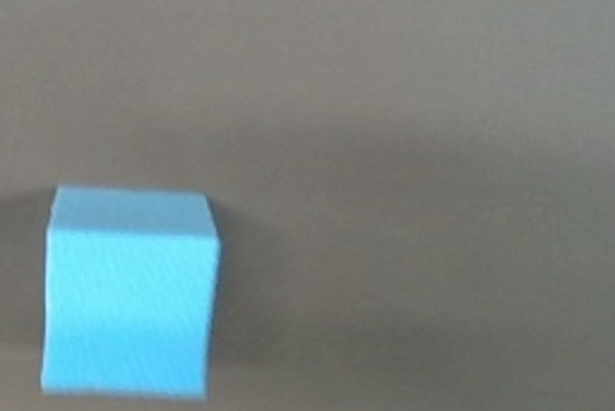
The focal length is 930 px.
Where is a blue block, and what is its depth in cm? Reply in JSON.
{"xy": [133, 289], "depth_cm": 32.3}
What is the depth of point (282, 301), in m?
0.396
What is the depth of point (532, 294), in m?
0.402
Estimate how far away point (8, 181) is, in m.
0.377
